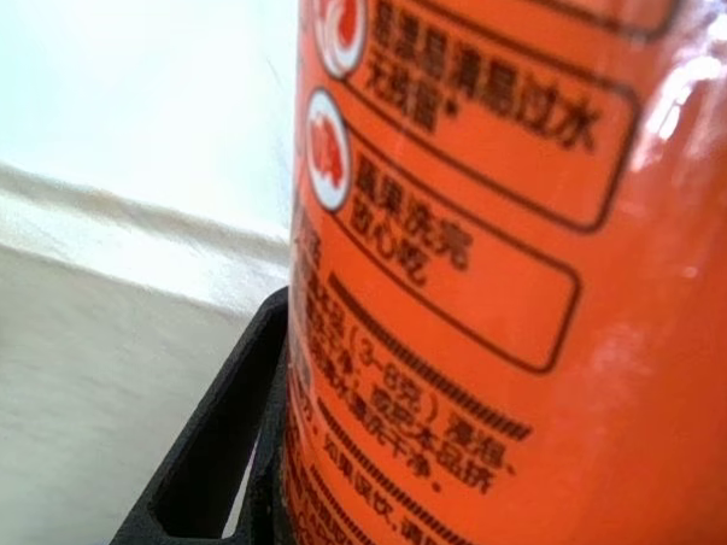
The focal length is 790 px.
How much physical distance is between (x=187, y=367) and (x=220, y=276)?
0.138 ft

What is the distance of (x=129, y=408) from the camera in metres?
0.327

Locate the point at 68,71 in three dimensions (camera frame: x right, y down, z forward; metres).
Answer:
(-0.105, -0.071, 0.293)

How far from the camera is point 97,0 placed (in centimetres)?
26.2

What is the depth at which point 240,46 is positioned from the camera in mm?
258

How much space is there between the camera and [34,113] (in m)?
0.317

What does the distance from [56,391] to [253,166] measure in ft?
0.420

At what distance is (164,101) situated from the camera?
289 millimetres

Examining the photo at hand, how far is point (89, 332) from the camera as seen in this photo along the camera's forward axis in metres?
0.349

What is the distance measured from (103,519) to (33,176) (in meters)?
0.150

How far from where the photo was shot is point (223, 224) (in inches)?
13.03

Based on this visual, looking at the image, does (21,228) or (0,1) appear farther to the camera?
(21,228)

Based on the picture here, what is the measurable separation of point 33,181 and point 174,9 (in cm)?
13.1

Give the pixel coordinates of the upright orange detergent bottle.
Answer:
[667, 299]

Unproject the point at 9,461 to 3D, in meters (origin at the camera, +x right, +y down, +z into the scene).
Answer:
(-0.139, 0.074, 0.309)

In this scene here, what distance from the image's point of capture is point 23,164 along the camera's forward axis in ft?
1.134
